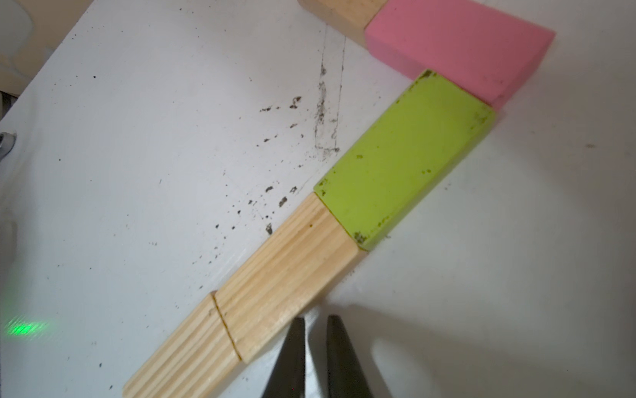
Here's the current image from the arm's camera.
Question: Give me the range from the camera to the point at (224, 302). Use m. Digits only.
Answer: 0.108

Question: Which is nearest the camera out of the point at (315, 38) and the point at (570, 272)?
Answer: point at (570, 272)

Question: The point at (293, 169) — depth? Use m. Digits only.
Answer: 0.121

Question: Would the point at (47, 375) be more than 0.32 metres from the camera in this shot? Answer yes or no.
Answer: No.

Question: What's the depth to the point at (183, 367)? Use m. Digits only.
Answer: 0.110

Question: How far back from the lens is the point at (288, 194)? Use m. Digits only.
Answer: 0.119

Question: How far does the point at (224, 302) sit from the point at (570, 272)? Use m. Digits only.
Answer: 0.120

